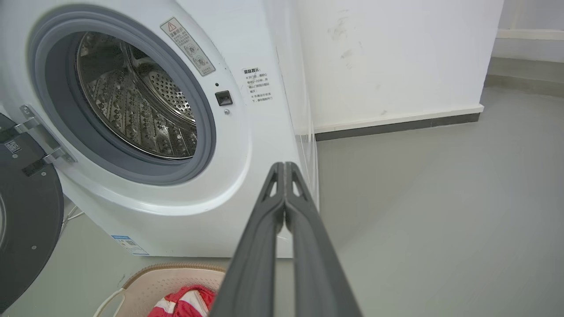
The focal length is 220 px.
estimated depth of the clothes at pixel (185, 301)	47.1 centimetres.
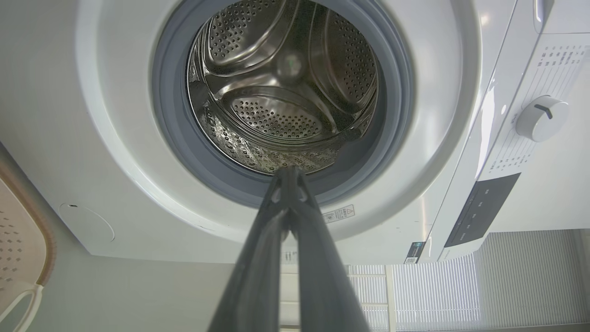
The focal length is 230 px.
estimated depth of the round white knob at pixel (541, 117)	26.6 centimetres.
